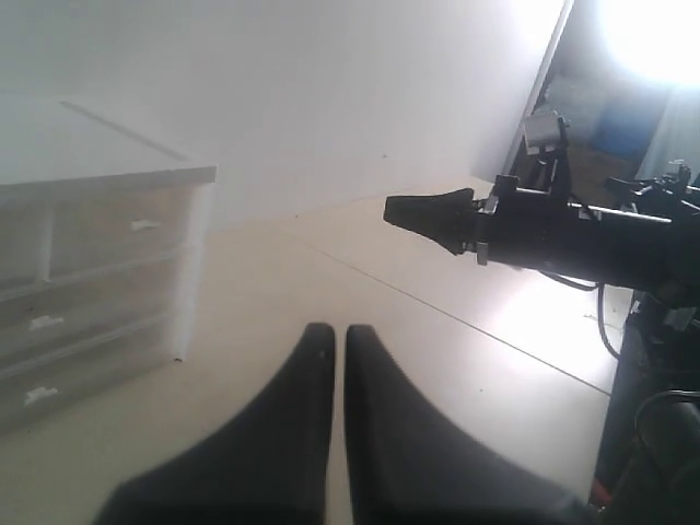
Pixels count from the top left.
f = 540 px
> Report the depth value at the drawer at pixel [115, 229]. (in cm) Return JSON.
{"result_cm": 46.4}
> Can you estimate how long the drawer at pixel [115, 229] is in cm? Return JSON.
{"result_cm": 12.2}
